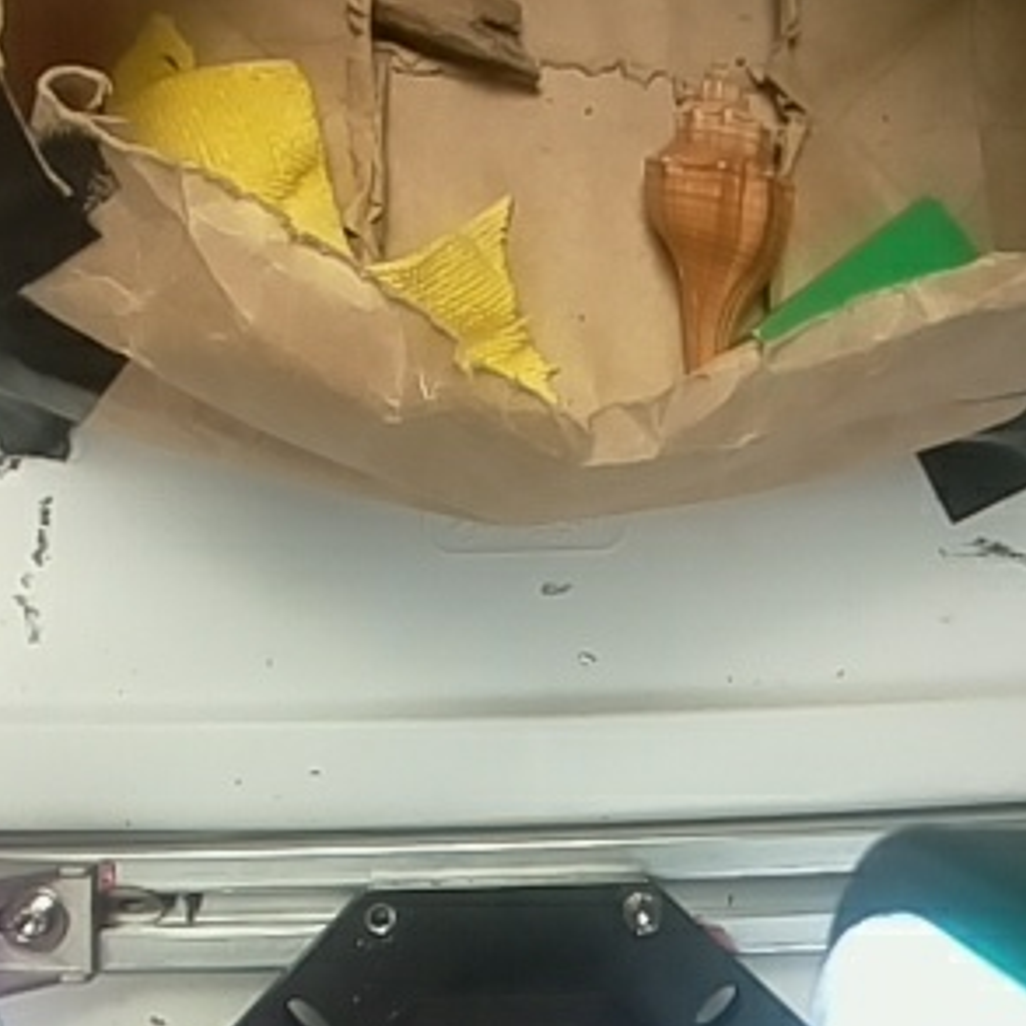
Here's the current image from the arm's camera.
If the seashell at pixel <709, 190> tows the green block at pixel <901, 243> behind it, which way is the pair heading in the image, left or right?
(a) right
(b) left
b
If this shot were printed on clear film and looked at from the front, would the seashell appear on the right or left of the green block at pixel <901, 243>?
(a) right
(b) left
b
